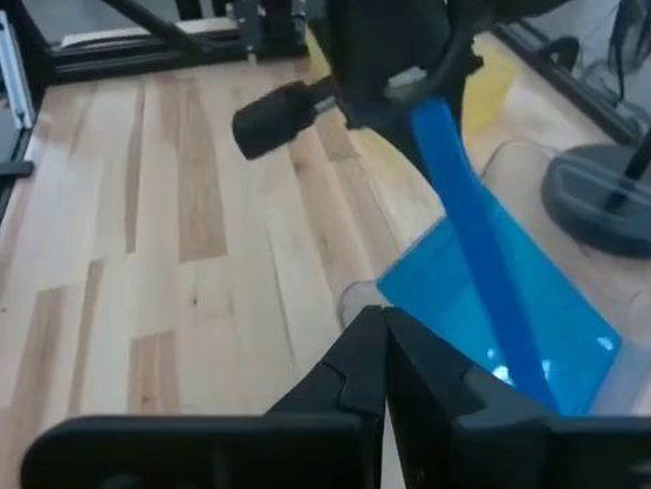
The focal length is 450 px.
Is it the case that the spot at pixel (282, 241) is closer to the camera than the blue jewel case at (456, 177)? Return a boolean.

False

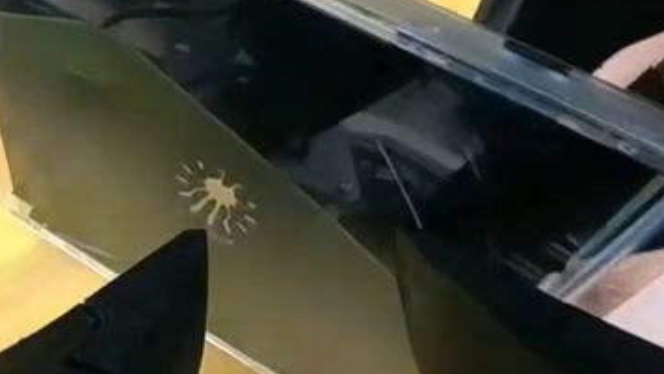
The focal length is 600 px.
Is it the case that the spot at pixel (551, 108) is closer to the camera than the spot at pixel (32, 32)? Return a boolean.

True

